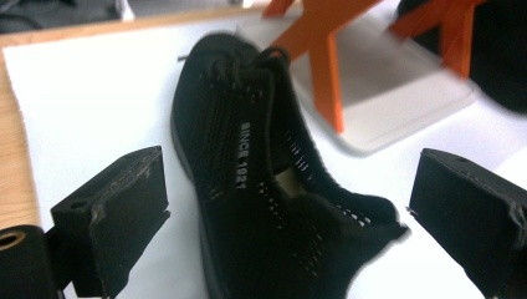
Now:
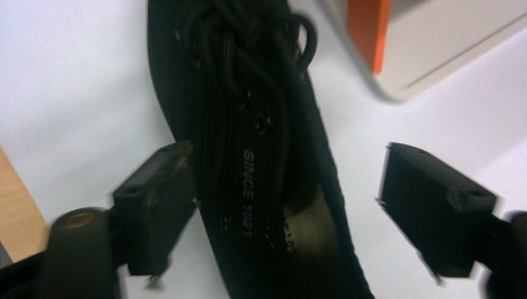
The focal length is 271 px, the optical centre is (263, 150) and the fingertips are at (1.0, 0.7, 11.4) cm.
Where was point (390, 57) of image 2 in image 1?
[350, 126]
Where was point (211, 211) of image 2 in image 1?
[203, 187]
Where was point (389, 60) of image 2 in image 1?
[349, 128]
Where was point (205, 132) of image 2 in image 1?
[213, 127]
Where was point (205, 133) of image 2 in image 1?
[213, 128]
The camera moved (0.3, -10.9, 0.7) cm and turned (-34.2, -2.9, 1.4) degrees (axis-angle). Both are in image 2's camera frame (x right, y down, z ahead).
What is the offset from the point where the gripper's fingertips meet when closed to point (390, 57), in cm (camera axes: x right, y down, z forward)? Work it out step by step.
In image 1: (350, 126)
Lens distortion: small
Corrected for the turn = (350, 126) rotated by (34.2, 2.9, -1.4) degrees = (391, -78)
Disparity in y = -78 - 57 = -135 px
Pixels from centre = -78 - 150 = -228 px
Depth = (focal length × move down - pixels from centre × move ahead) / disparity = (271 × (-10.9) - (-228) × 0.7) / (-135) = (-2953.9 - (-159.6)) / (-135) = -2794.3 / (-135) = 20.7 cm
Right of the camera = (x - centre x) × depth / focal length = (390 - 263) × 20.7 / 271 = 9.7 cm
Down from the camera = (y - centre y) × depth / focal length = (57 - 150) × 20.7 / 271 = -7.1 cm
Offset = (right, down, depth) - fingertips = (9.7, -7.1, 20.7) - (1.0, 0.7, 11.4) = (8.7, -7.8, 9.3) cm
If I closed now, would that point be between the fingertips? no
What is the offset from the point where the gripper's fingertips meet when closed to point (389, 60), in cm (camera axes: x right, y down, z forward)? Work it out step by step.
In image 1: (349, 128)
Lens distortion: small
Corrected for the turn = (349, 128) rotated by (34.2, 2.9, -1.4) degrees = (389, -75)
Disparity in y = -75 - 60 = -135 px
Pixels from centre = -75 - 150 = -225 px
Depth = (focal length × move down - pixels from centre × move ahead) / disparity = (271 × (-10.9) - (-225) × 0.7) / (-135) = (-2953.9 - (-157.5)) / (-135) = -2796.4 / (-135) = 20.7 cm
Right of the camera = (x - centre x) × depth / focal length = (389 - 263) × 20.7 / 271 = 9.6 cm
Down from the camera = (y - centre y) × depth / focal length = (60 - 150) × 20.7 / 271 = -6.9 cm
Offset = (right, down, depth) - fingertips = (9.6, -6.9, 20.7) - (1.0, 0.7, 11.4) = (8.6, -7.6, 9.3) cm
If I closed now, would that point be between the fingertips? no
